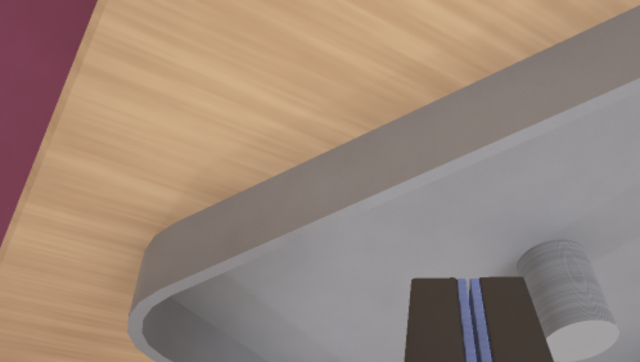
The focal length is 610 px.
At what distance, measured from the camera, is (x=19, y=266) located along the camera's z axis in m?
0.214

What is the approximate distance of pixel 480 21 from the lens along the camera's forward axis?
0.487 feet

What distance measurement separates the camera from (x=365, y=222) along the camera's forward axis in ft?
0.652

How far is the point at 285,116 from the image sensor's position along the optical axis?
0.559ft

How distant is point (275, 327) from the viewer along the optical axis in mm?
241

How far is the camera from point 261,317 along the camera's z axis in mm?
236

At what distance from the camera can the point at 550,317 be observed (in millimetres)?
193

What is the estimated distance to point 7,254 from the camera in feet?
0.688
